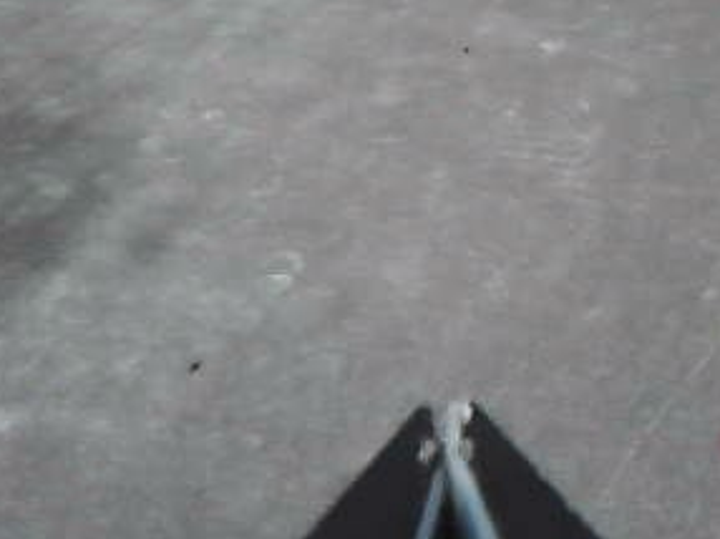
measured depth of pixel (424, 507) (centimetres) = 10.3
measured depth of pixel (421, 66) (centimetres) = 50.7
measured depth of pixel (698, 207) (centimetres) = 39.2
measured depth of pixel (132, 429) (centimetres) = 32.7
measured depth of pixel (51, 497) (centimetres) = 30.9
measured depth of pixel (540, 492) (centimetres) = 10.5
